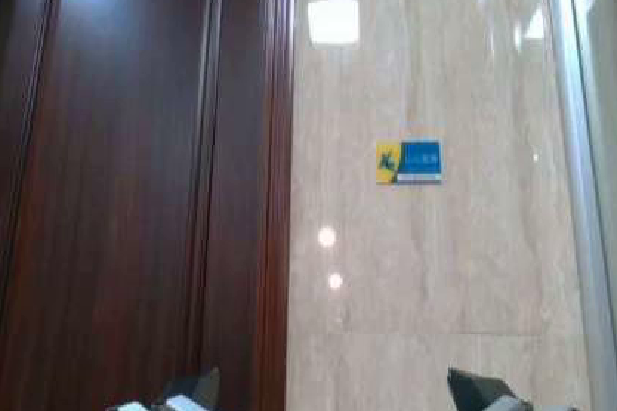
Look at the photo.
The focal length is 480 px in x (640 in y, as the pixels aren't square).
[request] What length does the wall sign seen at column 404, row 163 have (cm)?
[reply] approx. 11.2 cm
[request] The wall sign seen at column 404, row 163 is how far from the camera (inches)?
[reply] approx. 33.5 in
